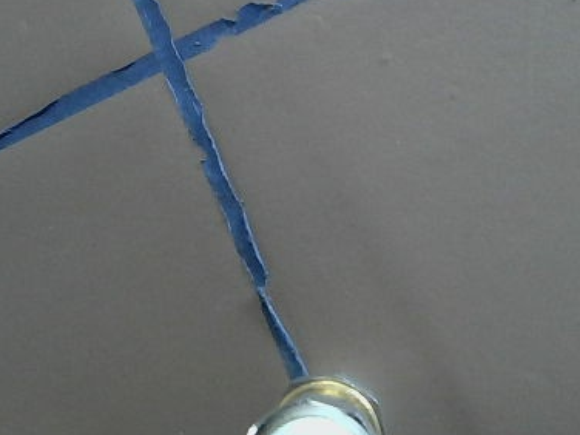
[request] Give me the direct distance from point (125,8) to point (333,156). Use millimetres. Return JSON.
[reply] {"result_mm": 111}
[request] What's the distance to point (125,8) from the camera position? Use millimetres. Return JSON.
[reply] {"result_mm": 302}
[request] Camera distance of point (502,372)? Use millimetres. Return JSON.
[reply] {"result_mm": 271}
